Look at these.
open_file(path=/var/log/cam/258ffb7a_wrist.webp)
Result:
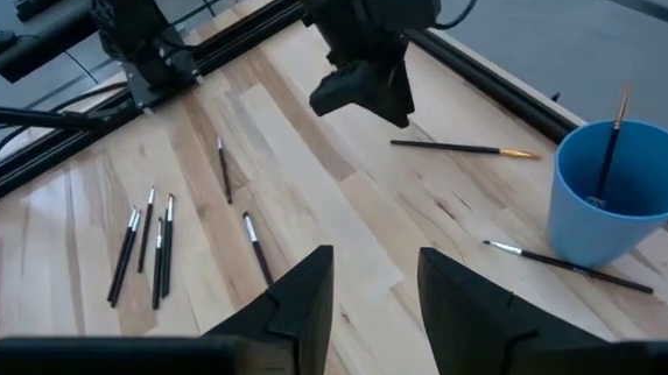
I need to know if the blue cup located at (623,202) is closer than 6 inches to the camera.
no
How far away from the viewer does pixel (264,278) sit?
approx. 16.9 inches
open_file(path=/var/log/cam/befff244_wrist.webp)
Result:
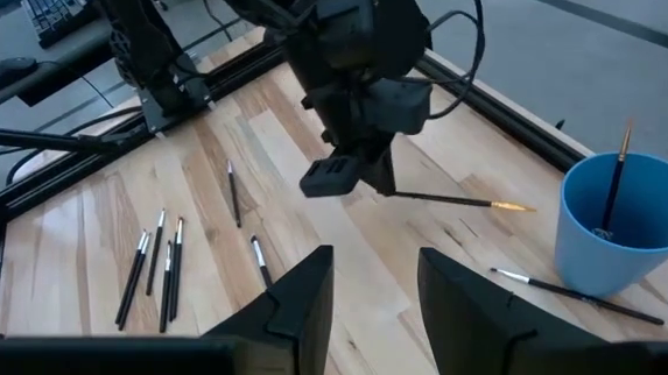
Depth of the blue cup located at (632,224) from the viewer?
approx. 12.2 inches
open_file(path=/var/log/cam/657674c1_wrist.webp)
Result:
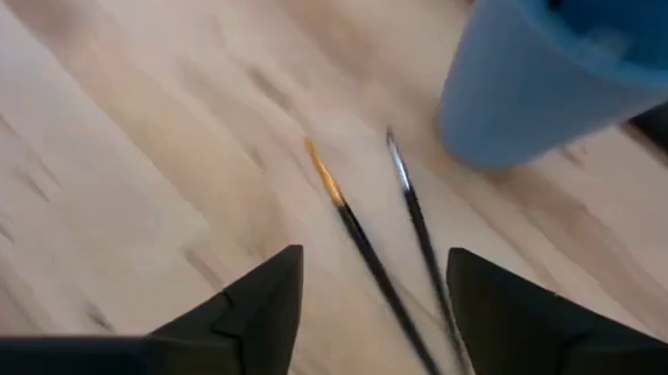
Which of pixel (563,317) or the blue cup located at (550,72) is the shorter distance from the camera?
pixel (563,317)
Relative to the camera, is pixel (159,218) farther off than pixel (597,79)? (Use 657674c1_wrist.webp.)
yes
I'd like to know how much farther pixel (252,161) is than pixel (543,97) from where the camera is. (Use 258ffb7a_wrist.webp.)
approx. 3.5 inches
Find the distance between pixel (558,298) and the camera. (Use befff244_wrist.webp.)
approx. 13.6 inches
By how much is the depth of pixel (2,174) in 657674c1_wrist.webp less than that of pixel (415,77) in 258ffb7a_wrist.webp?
12.9 inches
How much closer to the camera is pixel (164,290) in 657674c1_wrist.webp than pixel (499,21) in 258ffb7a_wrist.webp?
64.7 inches
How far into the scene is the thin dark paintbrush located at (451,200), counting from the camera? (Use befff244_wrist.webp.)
approx. 17.3 inches
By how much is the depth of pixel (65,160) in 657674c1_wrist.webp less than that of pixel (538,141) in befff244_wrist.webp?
8.7 inches
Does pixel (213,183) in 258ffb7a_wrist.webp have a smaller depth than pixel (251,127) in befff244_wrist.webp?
yes
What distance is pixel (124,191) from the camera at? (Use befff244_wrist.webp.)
approx. 24.8 inches
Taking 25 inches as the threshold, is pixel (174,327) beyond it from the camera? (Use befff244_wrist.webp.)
no
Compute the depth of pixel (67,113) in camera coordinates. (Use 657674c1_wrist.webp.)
approx. 8.9 inches
